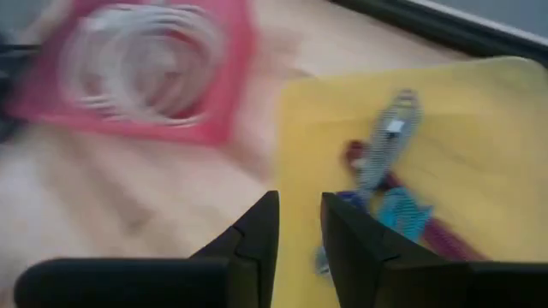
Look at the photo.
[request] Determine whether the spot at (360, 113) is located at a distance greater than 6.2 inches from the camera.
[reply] yep
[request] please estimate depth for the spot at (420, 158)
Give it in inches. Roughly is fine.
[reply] 10 inches
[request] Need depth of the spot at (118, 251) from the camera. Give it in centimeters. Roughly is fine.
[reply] 30 centimeters
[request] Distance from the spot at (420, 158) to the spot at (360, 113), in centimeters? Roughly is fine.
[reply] 7 centimeters
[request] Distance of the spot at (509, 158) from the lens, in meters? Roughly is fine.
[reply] 0.23 meters
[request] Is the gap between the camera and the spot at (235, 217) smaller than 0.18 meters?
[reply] nope
